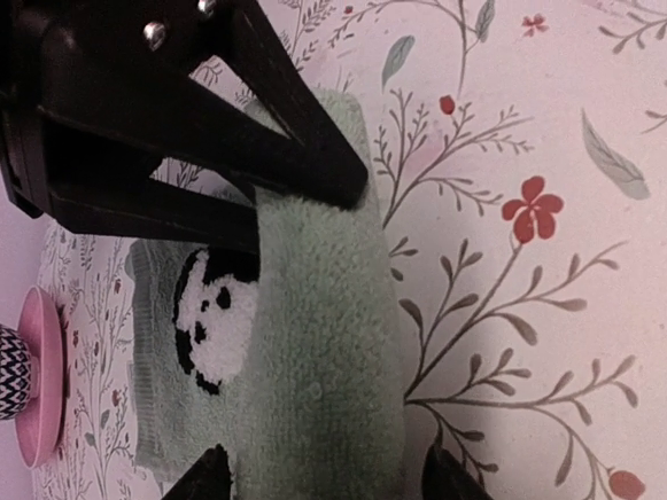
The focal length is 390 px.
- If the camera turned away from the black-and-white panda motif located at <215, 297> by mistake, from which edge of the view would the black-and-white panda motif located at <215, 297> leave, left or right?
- left
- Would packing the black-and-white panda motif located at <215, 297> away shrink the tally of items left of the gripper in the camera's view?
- yes
